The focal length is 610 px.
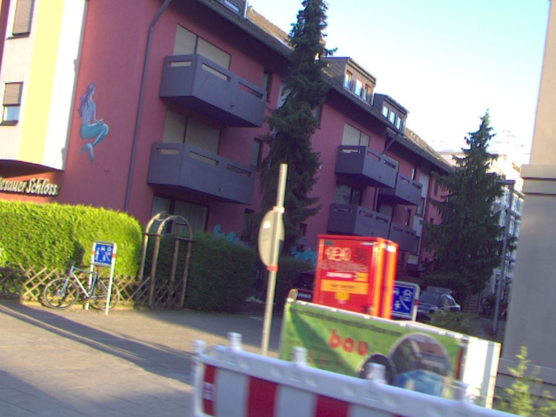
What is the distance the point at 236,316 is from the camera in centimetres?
1793

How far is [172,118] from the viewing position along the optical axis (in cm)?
2156

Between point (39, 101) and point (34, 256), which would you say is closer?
point (34, 256)

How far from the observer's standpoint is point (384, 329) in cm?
529

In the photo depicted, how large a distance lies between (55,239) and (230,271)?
14.7 feet

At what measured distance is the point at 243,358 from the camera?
396 inches

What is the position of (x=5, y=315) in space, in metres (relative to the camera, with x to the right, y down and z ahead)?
(-5.05, 1.96, 12.01)

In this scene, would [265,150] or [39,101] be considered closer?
[39,101]

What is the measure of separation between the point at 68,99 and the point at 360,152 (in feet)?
42.8

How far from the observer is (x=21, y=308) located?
13.3 metres

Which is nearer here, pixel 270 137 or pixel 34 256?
pixel 34 256

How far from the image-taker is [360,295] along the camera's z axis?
6079 millimetres

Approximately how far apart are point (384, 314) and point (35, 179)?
19.0m

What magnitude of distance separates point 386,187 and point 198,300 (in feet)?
55.5

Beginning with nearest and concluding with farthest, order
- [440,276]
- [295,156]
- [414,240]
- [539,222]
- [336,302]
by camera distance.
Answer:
[336,302]
[539,222]
[295,156]
[440,276]
[414,240]

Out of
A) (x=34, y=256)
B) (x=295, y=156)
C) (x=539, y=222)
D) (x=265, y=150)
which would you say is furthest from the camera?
(x=265, y=150)

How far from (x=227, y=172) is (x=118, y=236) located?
6466 mm

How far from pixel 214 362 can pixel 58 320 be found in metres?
4.34

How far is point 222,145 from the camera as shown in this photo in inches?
925

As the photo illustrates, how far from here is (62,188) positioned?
21527mm

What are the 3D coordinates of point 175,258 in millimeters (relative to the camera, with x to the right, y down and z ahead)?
(-2752, 1357, 17037)

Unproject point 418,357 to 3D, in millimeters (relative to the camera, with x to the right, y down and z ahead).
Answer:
(1218, 1239, 5064)

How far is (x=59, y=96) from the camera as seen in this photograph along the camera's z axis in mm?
21396
